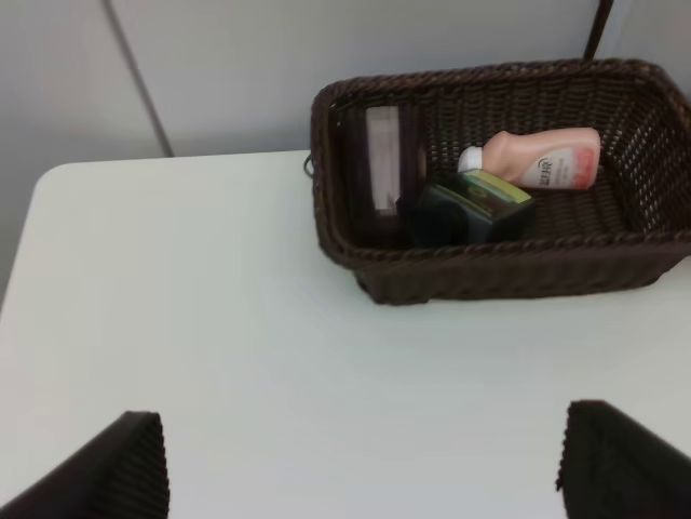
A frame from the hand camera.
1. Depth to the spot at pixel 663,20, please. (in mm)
It's roughly 585 millimeters from the lens.
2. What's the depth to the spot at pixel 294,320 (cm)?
54.8 centimeters from the camera.
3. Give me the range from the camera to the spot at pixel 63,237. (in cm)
60.7 centimeters.
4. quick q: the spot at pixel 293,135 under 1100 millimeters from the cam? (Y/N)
Y
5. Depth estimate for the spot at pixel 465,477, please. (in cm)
About 47.0 centimeters from the camera.
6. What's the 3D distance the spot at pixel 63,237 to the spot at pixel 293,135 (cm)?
Approximately 24.4 centimeters.
